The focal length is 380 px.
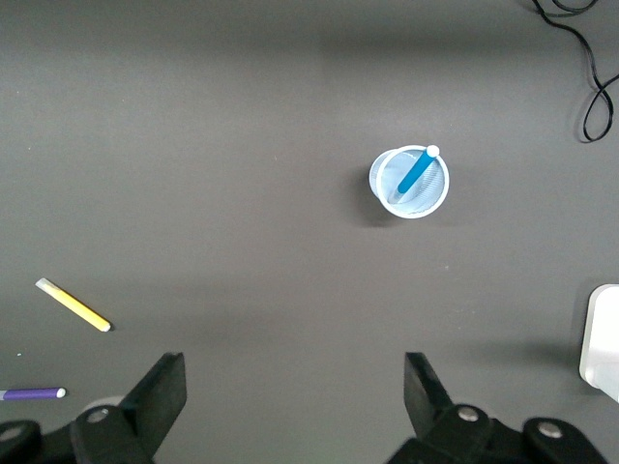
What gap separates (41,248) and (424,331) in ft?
2.04

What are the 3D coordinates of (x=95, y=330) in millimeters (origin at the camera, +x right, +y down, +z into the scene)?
(-355, 159, 608)

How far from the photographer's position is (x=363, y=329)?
596 millimetres

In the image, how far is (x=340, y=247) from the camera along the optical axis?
575 millimetres

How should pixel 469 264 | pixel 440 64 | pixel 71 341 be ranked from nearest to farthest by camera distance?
pixel 440 64, pixel 469 264, pixel 71 341

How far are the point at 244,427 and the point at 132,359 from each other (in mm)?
219

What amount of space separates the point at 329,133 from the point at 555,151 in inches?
13.12

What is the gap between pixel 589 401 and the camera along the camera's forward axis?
1.987 feet

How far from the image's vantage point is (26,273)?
595 mm

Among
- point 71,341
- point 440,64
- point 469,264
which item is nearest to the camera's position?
point 440,64

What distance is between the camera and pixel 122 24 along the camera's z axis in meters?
0.53

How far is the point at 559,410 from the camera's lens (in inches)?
23.99

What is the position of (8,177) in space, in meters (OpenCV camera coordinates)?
(-0.468, -0.086, 0.570)

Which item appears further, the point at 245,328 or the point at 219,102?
the point at 245,328

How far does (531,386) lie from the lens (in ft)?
1.98

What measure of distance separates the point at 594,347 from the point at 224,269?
58.6 cm

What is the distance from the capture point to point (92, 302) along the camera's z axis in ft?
1.97

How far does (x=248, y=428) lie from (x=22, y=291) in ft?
1.42

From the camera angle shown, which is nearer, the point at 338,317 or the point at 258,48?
the point at 258,48

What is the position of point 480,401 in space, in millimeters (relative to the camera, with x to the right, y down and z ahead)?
(276, 277, 611)

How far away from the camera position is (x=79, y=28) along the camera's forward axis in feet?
1.75

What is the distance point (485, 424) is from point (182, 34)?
1.953 ft

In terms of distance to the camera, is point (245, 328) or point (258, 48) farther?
point (245, 328)
